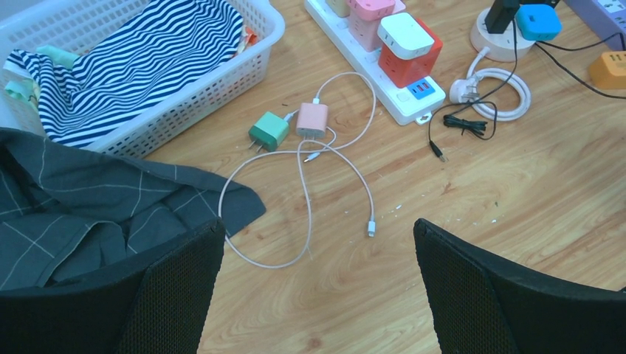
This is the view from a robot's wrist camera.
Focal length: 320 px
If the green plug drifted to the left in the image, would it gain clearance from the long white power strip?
Yes.

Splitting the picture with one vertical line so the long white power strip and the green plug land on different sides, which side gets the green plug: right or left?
Left.

